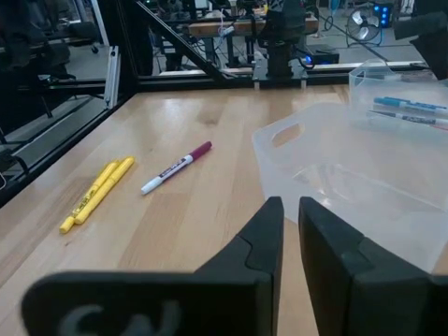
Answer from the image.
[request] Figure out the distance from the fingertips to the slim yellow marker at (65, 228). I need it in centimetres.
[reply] 30.6 centimetres
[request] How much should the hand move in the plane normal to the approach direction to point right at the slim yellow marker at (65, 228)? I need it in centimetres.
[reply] left: 21.9 centimetres; down: 11.7 centimetres
